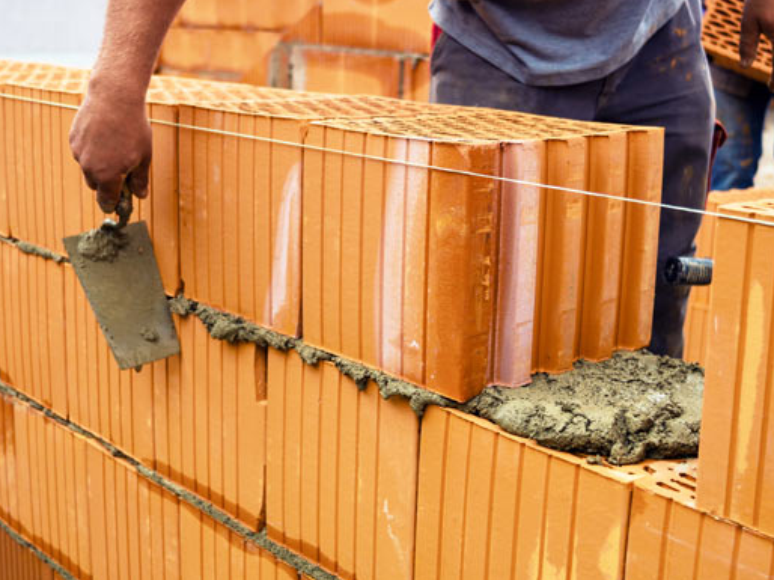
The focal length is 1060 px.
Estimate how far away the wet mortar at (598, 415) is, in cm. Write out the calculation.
Edge pixels: (463, 407), (701, 407)
Actual size ≈ 31.3 cm
Apparent size = 701 − 463 = 238 px
Distance = focal length × actual size / apparent size = 1060 × 31.3 / 238 = 139.4 cm
